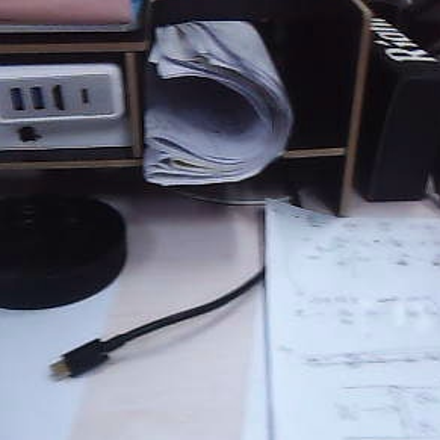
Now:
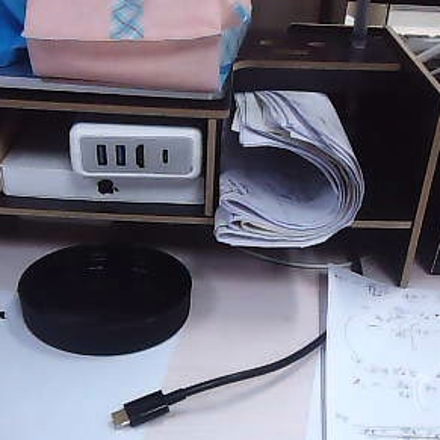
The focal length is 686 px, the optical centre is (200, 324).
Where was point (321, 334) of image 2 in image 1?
[260, 270]
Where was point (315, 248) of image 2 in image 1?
[251, 184]
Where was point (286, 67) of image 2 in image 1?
out of view
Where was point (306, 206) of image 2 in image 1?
[236, 139]
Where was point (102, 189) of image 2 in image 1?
[23, 137]
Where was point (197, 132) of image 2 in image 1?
[115, 68]
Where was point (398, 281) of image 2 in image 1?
[337, 211]
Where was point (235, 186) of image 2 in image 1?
[160, 123]
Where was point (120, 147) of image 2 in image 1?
[35, 89]
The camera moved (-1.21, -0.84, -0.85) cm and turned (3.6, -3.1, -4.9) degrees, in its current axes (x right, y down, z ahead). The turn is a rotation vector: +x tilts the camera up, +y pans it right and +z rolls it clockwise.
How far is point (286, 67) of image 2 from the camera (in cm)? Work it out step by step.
Same point in image 1: out of view, so can't triangulate
Estimated depth: about 46.4 cm
